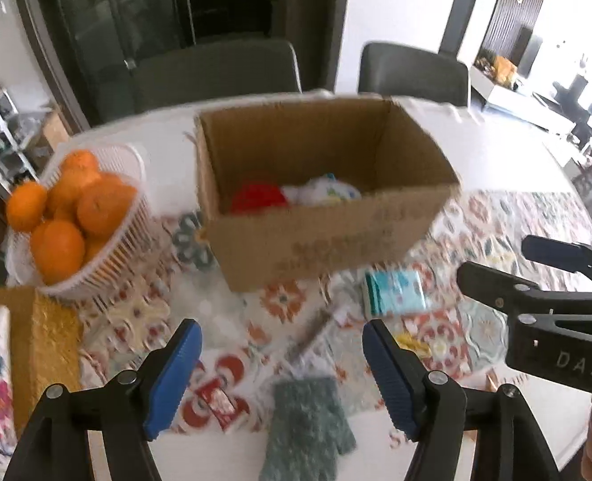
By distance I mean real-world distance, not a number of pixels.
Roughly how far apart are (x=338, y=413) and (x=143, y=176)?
0.36 m

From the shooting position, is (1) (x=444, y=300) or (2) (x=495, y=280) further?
(1) (x=444, y=300)

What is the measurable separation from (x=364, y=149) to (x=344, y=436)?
0.35 m

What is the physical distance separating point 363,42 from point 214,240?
1421mm

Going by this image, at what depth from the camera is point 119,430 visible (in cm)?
4.6

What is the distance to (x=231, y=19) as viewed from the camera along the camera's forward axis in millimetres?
2145

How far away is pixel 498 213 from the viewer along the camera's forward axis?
1.354ft

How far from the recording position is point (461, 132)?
1.737 ft

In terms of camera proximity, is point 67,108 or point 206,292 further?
point 67,108

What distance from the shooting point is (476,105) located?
200.7 centimetres

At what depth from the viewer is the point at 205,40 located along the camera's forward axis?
7.179 ft

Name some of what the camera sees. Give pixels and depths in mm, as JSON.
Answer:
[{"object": "box", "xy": [329, 234], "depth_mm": 236}, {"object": "glove", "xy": [306, 431], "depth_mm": 218}]

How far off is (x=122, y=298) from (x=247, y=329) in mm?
172

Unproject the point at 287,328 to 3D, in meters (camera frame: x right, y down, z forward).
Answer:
(-0.010, 0.099, 0.297)

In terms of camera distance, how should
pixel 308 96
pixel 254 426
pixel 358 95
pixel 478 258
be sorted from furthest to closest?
pixel 358 95, pixel 308 96, pixel 478 258, pixel 254 426

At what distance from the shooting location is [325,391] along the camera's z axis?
0.24 m

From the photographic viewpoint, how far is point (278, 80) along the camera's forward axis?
512 mm

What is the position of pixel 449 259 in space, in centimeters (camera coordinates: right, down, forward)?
(22.5, 2.5, 35.5)
